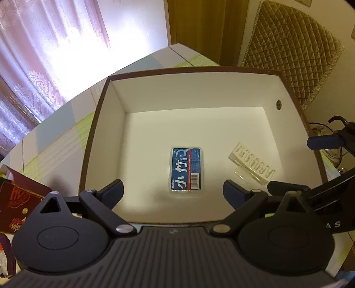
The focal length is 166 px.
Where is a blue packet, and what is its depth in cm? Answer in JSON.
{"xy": [185, 169], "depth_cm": 27.2}
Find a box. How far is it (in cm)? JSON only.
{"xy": [273, 86], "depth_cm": 28.8}
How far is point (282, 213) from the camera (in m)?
0.062
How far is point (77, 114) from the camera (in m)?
0.391
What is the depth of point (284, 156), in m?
0.277
